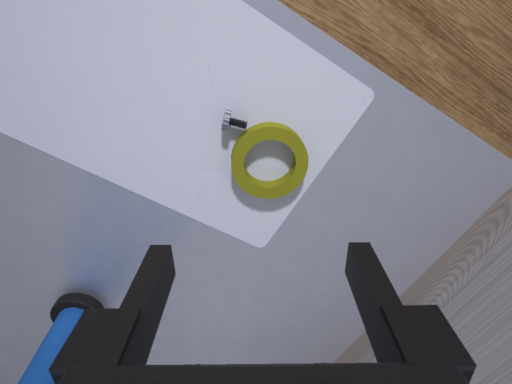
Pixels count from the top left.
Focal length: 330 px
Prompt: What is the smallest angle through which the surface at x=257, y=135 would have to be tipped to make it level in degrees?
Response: 1°

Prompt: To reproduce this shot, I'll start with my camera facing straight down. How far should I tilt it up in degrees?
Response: 28°

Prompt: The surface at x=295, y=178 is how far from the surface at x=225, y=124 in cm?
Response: 13 centimeters

